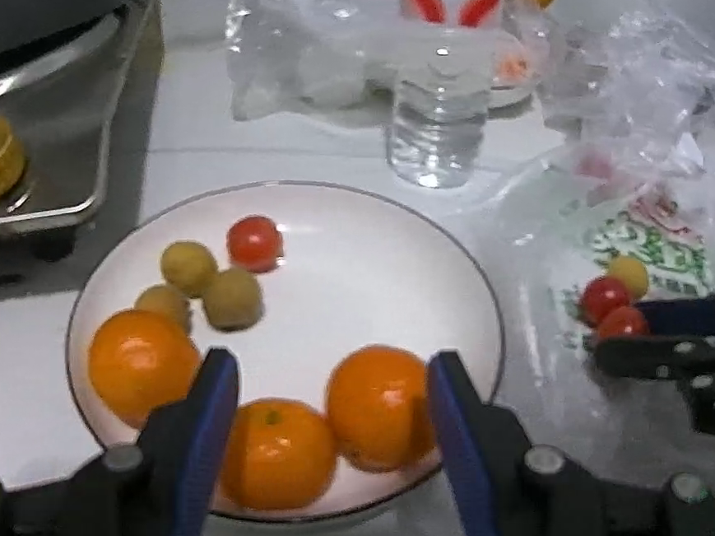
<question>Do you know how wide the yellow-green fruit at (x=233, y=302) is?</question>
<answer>Roughly 2.5 cm.</answer>
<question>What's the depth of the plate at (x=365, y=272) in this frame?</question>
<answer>Roughly 24.6 cm.</answer>
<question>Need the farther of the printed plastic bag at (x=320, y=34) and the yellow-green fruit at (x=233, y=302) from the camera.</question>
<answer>The printed plastic bag.</answer>
